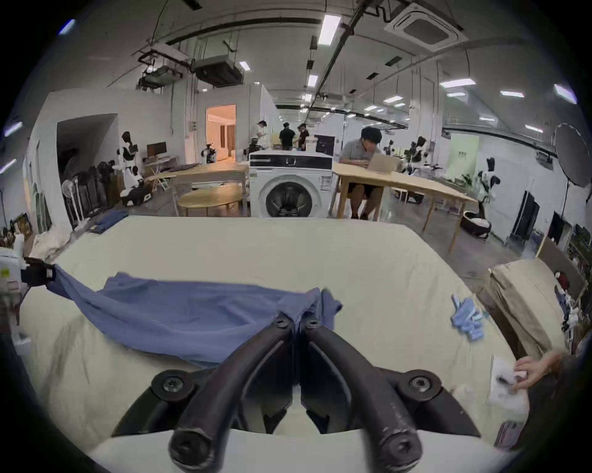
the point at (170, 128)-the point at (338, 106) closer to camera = The point at (170, 128)
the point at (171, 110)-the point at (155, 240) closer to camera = The point at (155, 240)
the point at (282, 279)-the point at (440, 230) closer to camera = The point at (282, 279)
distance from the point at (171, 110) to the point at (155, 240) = 20.3 feet
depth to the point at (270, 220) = 2.7 feet
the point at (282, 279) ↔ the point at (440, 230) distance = 9.8 feet
